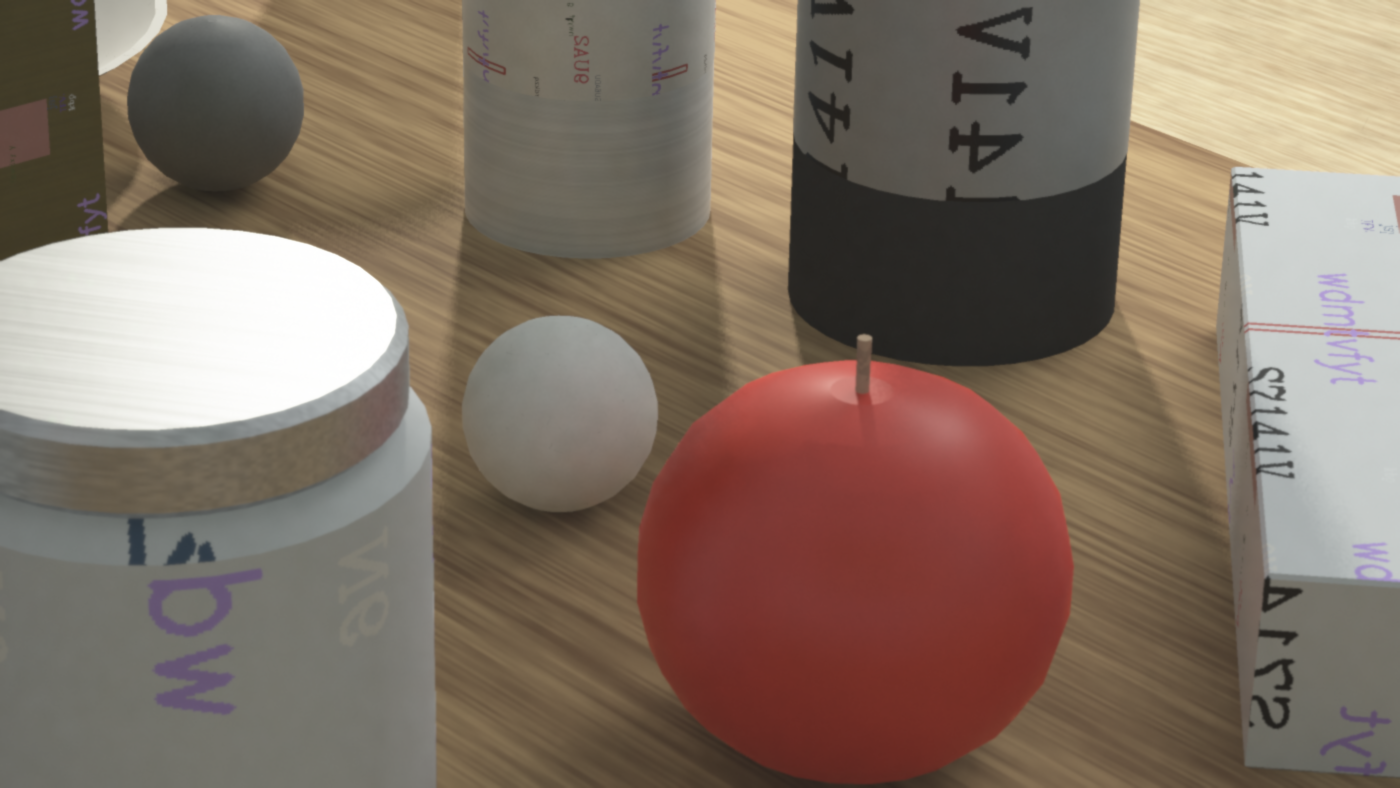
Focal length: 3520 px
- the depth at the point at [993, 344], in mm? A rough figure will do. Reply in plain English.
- From the lens, the point at [993, 344] is about 783 millimeters away.
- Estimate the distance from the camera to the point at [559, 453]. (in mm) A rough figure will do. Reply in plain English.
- The estimated depth of the point at [559, 453] from the camera is 698 millimeters.
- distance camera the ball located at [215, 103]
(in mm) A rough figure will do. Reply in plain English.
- The range from the camera to the ball located at [215, 103] is 836 millimeters.
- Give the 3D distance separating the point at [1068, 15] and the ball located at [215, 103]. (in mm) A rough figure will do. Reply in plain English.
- The real-world distance between the point at [1068, 15] and the ball located at [215, 103] is approximately 211 millimeters.
